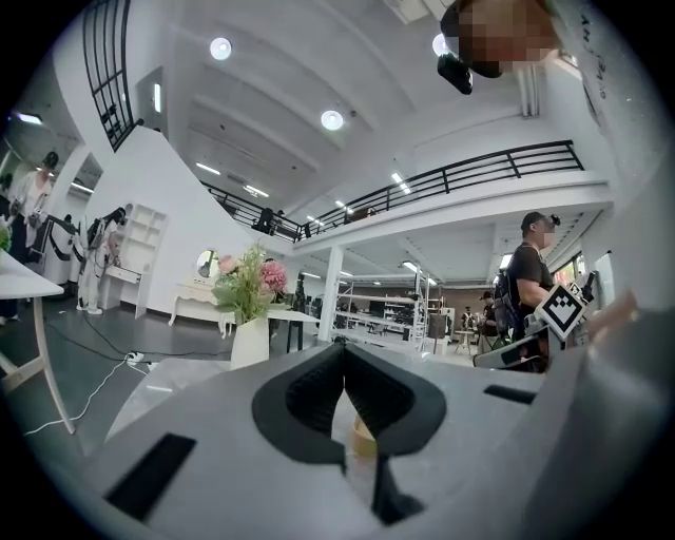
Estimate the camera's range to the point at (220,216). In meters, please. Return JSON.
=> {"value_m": 2.828}
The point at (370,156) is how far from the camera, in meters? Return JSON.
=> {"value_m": 4.345}
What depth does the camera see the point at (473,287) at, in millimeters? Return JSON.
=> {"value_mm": 5365}
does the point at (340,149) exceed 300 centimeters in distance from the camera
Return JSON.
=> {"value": true}
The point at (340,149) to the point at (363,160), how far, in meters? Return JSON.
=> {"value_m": 1.091}
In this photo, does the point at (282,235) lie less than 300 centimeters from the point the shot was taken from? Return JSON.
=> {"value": false}
